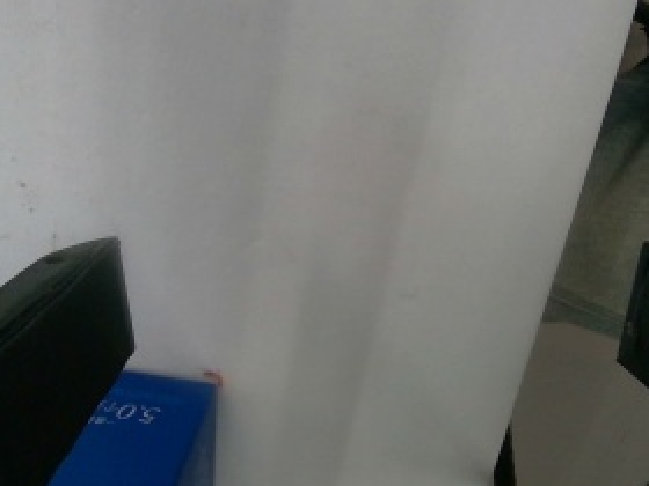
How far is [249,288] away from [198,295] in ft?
0.078

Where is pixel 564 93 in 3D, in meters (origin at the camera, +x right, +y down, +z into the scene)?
(0.092, -0.058, 0.192)

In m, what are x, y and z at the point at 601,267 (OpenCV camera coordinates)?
(0.170, 0.015, 0.308)

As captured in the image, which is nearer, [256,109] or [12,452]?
[12,452]

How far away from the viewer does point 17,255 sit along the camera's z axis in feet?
0.739

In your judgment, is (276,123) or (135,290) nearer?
(276,123)

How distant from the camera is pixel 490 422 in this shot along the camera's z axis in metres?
0.243

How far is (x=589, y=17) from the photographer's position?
0.183 metres

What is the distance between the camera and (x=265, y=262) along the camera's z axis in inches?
8.69

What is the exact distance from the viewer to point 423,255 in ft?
0.710

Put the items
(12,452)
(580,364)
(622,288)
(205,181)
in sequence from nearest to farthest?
(12,452), (205,181), (622,288), (580,364)

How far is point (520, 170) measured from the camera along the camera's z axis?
20.2cm

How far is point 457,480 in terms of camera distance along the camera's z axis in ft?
0.839

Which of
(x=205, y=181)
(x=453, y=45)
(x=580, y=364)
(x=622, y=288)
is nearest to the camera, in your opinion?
(x=453, y=45)

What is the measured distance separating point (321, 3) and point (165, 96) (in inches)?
2.76

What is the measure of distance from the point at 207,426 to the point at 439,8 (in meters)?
0.202

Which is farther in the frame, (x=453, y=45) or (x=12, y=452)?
(x=453, y=45)

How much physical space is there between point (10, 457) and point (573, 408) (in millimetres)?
1136

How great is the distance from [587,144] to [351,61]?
9.9cm

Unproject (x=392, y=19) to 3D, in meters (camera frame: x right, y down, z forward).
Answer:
(0.025, -0.083, 0.186)

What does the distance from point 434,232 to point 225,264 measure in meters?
0.091

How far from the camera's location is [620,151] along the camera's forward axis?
30.9 centimetres

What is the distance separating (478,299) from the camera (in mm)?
222
